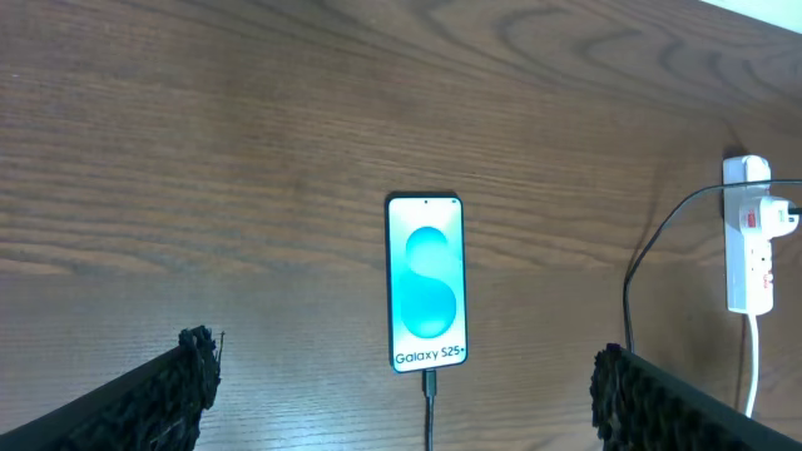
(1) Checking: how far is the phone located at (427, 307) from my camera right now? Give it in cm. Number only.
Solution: 37.1
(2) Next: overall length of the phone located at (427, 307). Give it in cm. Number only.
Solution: 15.9
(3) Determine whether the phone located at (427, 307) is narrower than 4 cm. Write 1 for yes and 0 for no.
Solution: 0
